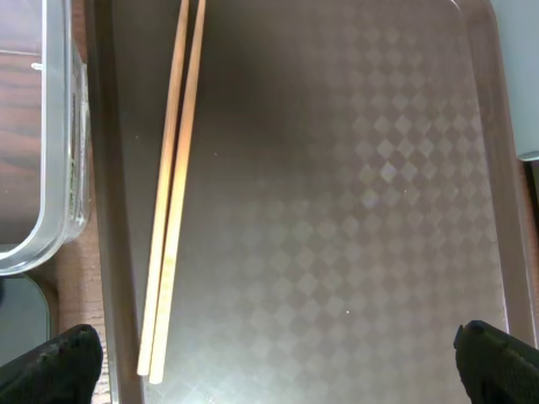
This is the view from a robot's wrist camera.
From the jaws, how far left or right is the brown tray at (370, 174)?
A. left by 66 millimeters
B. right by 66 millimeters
B. right by 66 millimeters
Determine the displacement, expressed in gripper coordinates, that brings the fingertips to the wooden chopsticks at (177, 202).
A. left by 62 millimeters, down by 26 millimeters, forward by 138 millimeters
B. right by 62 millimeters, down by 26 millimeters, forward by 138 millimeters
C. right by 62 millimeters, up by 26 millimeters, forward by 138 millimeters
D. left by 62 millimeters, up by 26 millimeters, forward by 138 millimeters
A. left by 62 millimeters, down by 26 millimeters, forward by 138 millimeters
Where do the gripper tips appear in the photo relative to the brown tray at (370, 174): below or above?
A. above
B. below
B. below
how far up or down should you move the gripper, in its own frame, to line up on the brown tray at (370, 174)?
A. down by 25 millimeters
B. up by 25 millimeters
A. down by 25 millimeters
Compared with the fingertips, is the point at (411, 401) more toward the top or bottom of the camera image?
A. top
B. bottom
B. bottom
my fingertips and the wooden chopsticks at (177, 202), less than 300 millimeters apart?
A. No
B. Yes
B. Yes
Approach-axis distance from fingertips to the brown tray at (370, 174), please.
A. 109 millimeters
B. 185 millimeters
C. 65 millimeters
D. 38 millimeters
B. 185 millimeters
